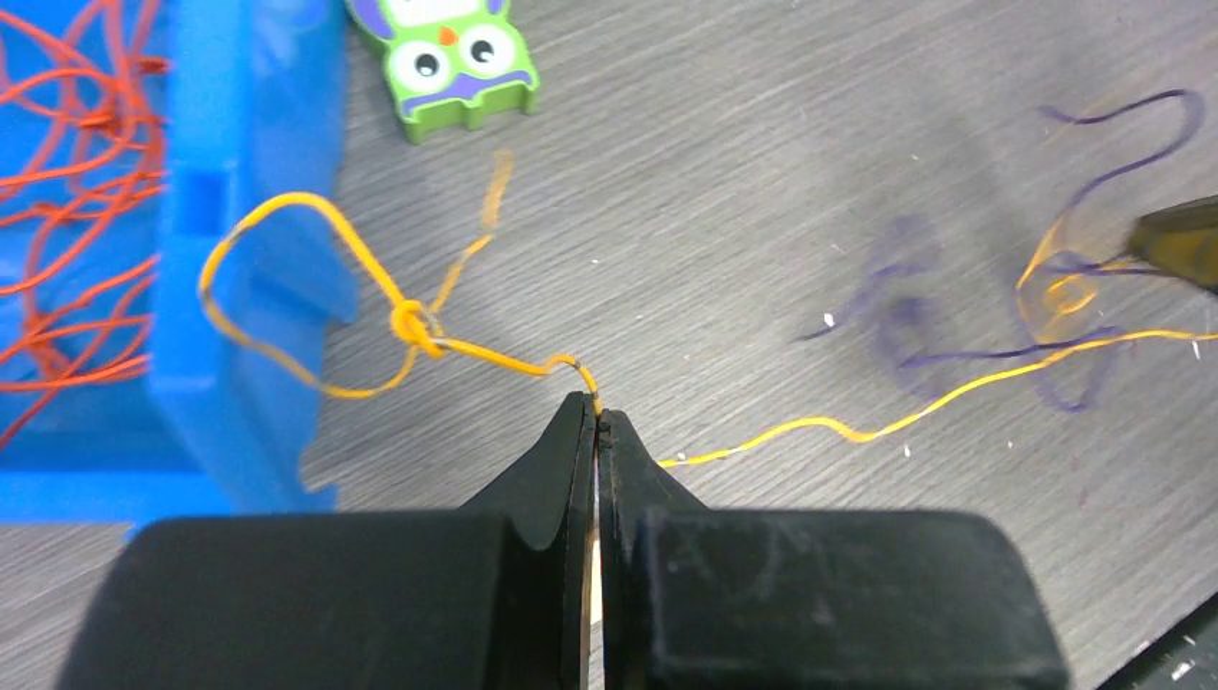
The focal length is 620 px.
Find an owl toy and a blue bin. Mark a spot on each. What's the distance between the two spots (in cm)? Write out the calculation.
Owl toy: pixel (450, 46), depth ≈ 20.5 cm
Blue bin: pixel (252, 122), depth ≈ 10.7 cm
Gap in the image plane ≈ 6.1 cm
Depth gap = 20.5 - 10.7 = 9.8 cm
Distance = sqrt(gap in the image plane^2 + depth gap^2) = sqrt(6.1^2 + 9.8^2) = 11.5 cm
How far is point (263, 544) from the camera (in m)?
0.033
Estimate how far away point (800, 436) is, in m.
0.240
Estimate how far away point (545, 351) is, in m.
0.222
